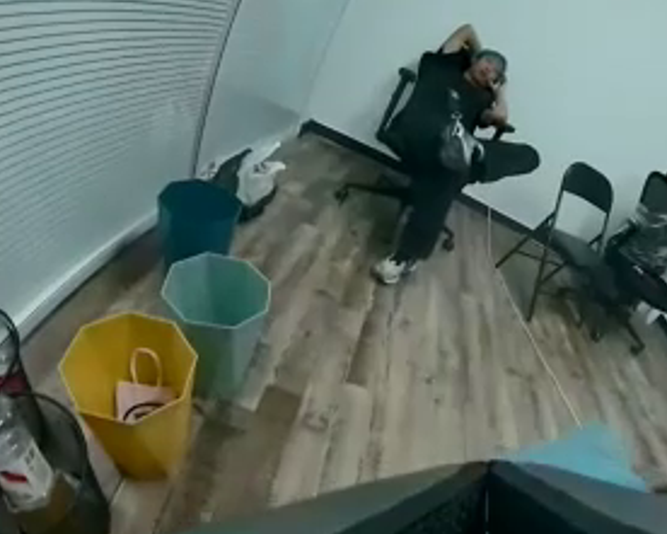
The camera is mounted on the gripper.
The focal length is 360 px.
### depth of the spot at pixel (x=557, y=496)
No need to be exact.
It's 6 cm away.

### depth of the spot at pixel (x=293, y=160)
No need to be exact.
It's 216 cm away.

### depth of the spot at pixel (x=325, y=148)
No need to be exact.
It's 246 cm away.

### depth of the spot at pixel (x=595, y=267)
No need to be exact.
It's 142 cm away.

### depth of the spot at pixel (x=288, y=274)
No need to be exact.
It's 138 cm away.

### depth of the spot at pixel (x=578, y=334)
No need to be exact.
It's 163 cm away.

